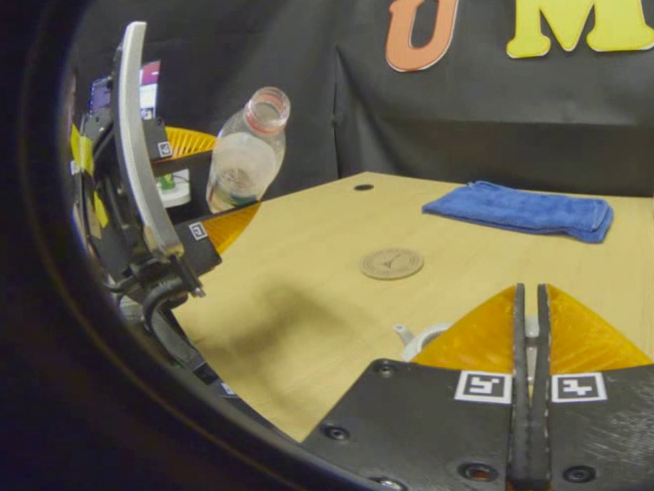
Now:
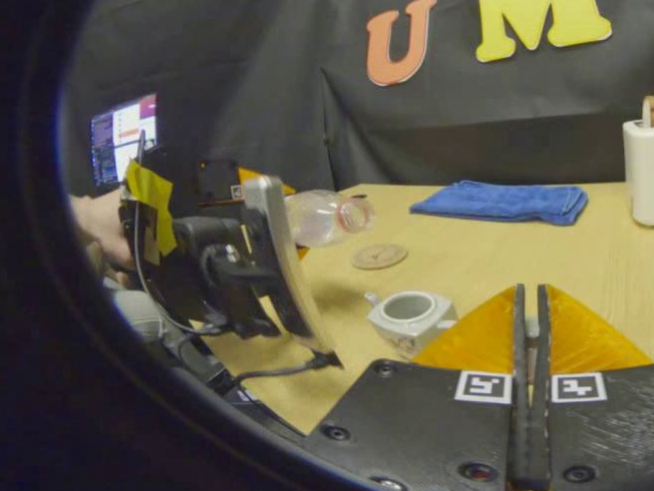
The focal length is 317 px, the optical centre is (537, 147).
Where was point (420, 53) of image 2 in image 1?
[445, 41]
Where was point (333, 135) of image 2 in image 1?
[342, 117]
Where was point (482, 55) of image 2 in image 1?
[512, 50]
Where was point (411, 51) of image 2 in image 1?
[435, 38]
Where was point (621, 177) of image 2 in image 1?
[648, 193]
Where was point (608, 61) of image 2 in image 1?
[648, 72]
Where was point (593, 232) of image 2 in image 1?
[622, 252]
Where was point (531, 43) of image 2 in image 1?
[568, 44]
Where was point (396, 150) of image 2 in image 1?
[408, 140]
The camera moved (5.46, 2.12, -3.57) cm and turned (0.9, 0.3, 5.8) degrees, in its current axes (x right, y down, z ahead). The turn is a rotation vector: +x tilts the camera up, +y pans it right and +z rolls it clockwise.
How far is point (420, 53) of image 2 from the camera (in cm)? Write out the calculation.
Match in image 1: (445, 41)
Lens distortion: too large to triangulate
Estimated depth ≈ 87.2 cm
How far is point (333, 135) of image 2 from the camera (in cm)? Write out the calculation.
Match in image 1: (342, 117)
Lens distortion: too large to triangulate
Estimated depth ≈ 107.4 cm
